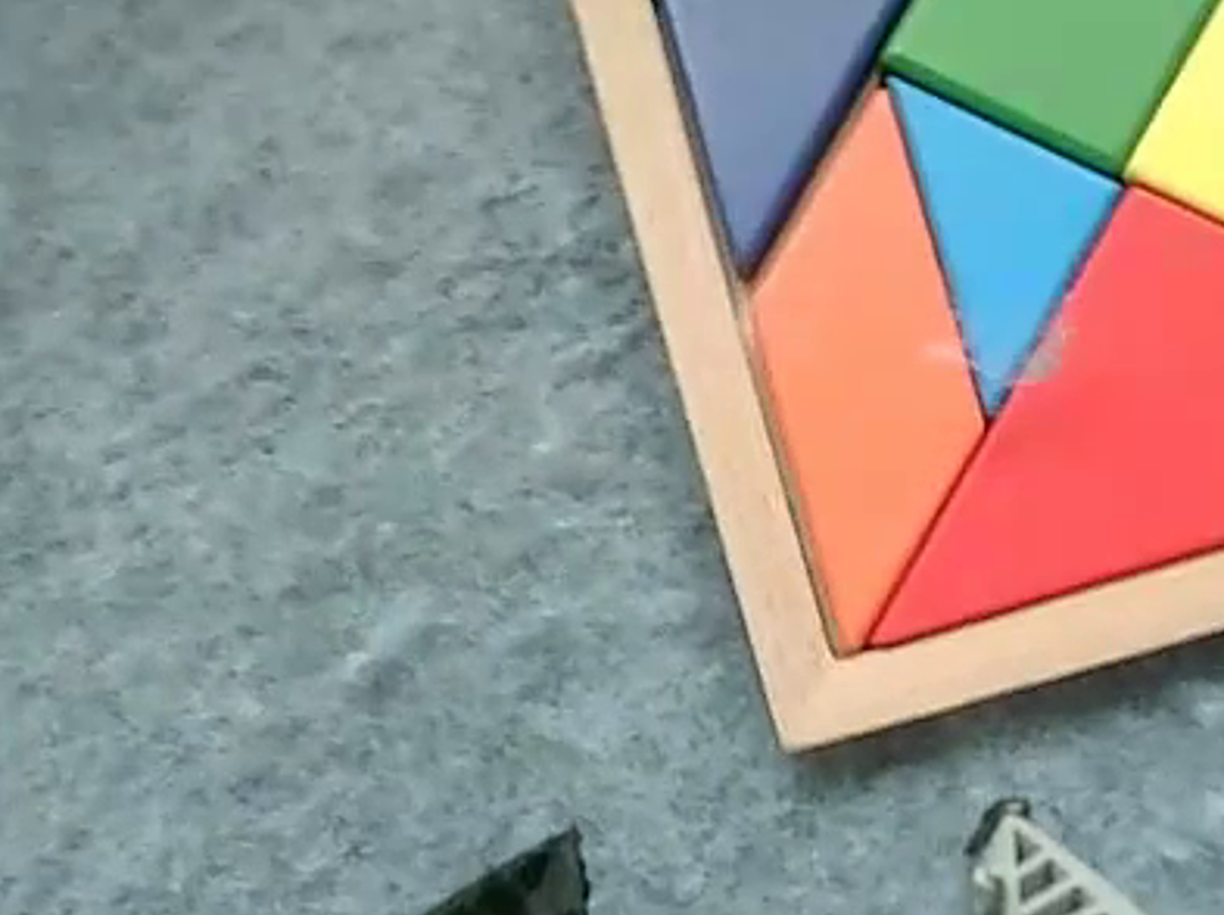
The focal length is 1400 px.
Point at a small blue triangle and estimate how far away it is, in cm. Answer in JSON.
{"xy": [1013, 210], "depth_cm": 18.1}
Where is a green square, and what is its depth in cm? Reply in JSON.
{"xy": [1054, 29], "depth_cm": 18.2}
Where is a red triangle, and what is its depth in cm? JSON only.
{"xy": [1219, 396], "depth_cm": 17.7}
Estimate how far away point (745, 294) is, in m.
0.187
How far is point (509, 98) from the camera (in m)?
0.202
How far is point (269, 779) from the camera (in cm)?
20.1
